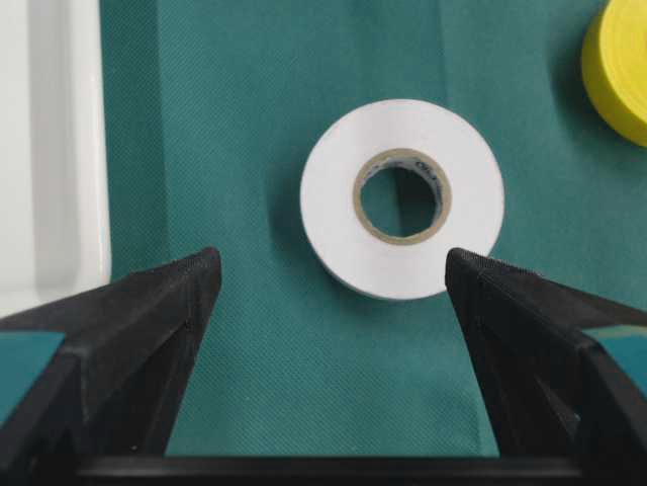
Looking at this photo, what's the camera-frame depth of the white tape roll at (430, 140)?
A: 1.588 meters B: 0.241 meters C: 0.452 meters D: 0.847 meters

B

